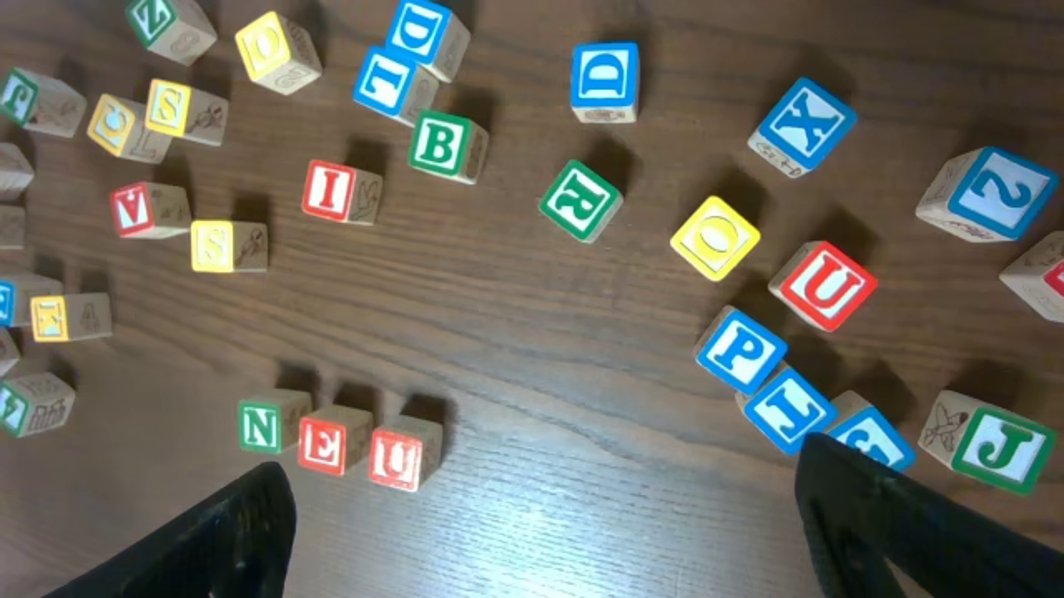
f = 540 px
If a robot asked for the rightmost of the blue block @ (788, 409) and the green cube @ (582, 201) picked the blue block @ (788, 409), did it make a mistake?
Answer:
No.
If the green cube @ (582, 201) were turned to face away from the blue block @ (788, 409), which way would it face in the image, right or left?
Answer:
Left.
